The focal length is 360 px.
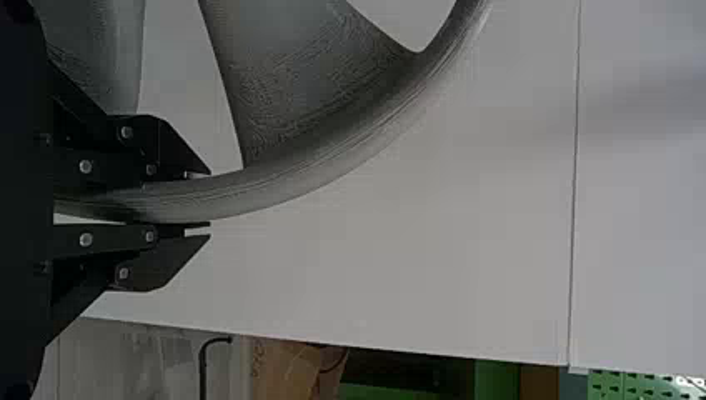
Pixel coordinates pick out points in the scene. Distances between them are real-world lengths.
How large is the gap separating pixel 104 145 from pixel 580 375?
0.45 m

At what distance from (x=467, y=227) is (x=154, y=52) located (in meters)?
0.43

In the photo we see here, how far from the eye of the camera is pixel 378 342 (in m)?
0.39

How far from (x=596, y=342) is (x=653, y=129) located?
21.9cm

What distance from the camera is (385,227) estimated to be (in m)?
0.39

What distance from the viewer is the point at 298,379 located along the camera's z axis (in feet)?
2.42

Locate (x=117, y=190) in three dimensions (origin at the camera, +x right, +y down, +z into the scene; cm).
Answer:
(-7.3, -0.4, 10.9)

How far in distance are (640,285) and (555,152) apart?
155mm

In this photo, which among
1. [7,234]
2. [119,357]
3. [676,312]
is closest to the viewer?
[7,234]

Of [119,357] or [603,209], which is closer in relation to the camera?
[603,209]

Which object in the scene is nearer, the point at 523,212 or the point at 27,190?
the point at 27,190

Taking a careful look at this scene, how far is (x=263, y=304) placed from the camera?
1.354 ft

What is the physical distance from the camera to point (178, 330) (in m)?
0.80

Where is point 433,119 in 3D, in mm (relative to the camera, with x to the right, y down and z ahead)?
(84, -90, 384)

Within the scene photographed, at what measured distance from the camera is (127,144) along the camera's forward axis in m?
0.11

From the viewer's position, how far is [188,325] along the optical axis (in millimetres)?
429

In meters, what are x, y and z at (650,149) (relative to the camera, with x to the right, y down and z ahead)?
(0.291, -0.053, 0.350)

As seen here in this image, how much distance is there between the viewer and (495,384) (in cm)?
50.2

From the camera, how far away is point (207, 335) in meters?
0.78

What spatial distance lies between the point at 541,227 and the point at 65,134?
38.4 cm

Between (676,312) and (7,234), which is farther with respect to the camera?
(676,312)

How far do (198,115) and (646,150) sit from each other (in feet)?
1.59

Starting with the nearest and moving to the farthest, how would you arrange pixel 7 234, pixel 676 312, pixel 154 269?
pixel 7 234
pixel 154 269
pixel 676 312
